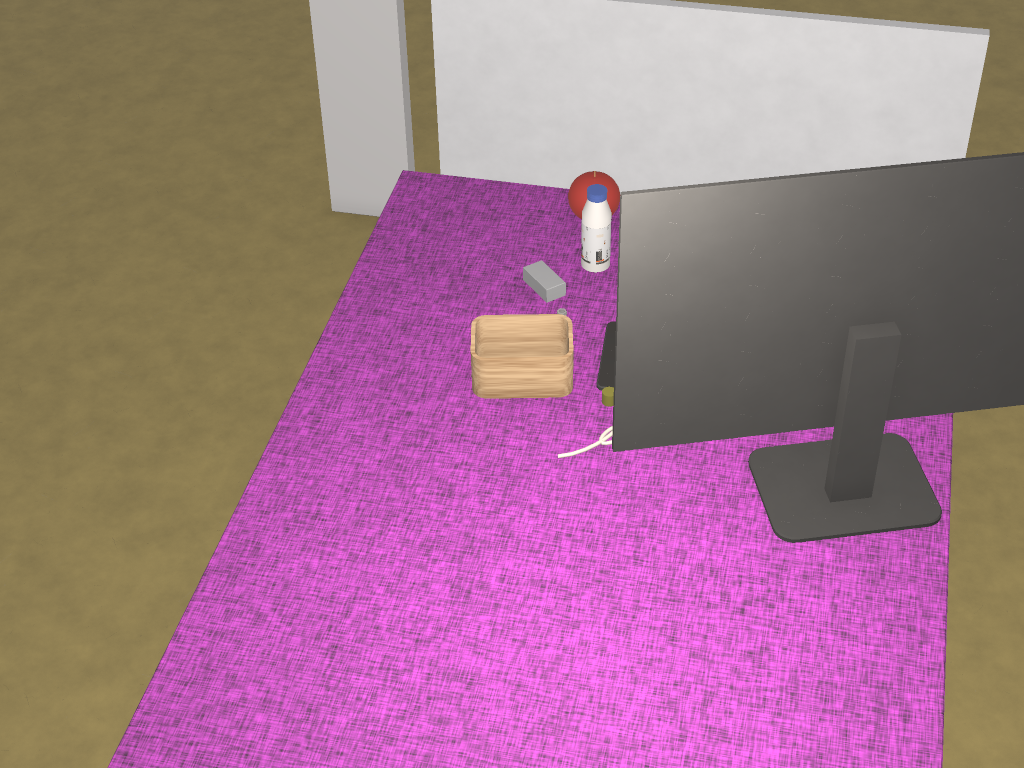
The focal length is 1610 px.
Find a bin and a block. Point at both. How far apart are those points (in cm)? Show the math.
Bin: pixel (522, 356), depth ≈ 230.4 cm
Block: pixel (544, 281), depth ≈ 239.9 cm
Difference in the image plane ≈ 11.8 cm
Depth difference = 239.9 − 230.4 = 9.5 cm
Distance = √(difference in the image plane² + depth difference²) = √(11.8² + 9.5²) = 15.1 cm
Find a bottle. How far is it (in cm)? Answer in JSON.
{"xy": [596, 230], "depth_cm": 240.4}
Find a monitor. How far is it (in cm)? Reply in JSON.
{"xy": [822, 326], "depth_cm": 190.1}
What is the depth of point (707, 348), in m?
1.897
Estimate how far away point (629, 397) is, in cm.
193.0
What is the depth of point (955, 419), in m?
3.160
